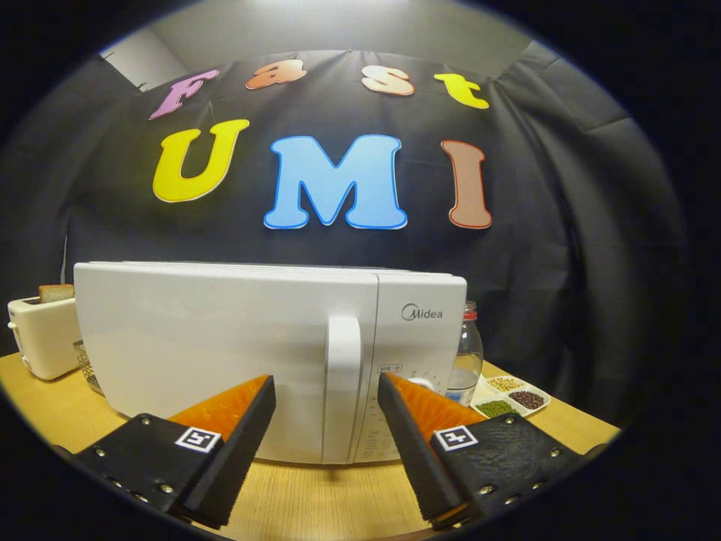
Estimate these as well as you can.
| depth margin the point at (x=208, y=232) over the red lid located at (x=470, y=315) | 278 mm |
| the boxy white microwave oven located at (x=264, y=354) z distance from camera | 152 mm |
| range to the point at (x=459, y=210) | 574 mm |
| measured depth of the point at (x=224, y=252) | 503 mm |
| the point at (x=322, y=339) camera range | 158 mm |
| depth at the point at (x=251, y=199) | 511 mm |
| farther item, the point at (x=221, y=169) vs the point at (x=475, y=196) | the point at (x=475, y=196) |
